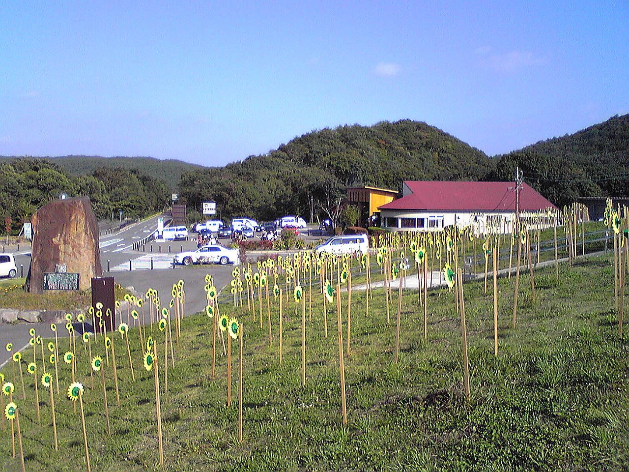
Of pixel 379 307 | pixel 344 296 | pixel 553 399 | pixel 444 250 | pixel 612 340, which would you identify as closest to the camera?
pixel 553 399

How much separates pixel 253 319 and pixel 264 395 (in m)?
5.02

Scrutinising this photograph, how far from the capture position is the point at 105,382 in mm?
8711

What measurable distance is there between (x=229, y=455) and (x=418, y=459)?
1.86 metres

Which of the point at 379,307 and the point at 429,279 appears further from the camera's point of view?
the point at 429,279

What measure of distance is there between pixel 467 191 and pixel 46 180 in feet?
146

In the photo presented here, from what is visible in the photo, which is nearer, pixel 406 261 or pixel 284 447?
pixel 284 447

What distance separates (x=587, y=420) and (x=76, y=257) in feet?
52.2

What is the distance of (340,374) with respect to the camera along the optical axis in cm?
601

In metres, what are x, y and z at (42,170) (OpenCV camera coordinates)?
(-30.06, -7.18, 62.50)

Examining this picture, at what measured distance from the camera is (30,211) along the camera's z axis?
187ft

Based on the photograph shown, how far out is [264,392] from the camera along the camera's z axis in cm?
680

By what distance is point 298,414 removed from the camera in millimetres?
5965

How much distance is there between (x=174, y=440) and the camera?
5977 mm

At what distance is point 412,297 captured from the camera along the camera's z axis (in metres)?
11.2

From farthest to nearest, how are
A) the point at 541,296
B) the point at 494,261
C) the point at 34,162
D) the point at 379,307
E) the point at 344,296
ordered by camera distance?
the point at 34,162 → the point at 344,296 → the point at 379,307 → the point at 541,296 → the point at 494,261

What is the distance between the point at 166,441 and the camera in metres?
5.99

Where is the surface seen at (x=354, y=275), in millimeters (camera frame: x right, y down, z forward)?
(1404, 1387, 19859)

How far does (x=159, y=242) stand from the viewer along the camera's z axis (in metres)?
46.0

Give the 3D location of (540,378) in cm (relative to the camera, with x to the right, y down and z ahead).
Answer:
(212, 134, 532)

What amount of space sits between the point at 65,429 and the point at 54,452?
0.75 meters

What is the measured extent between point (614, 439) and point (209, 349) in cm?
719

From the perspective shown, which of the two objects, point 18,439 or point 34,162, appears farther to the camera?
point 34,162
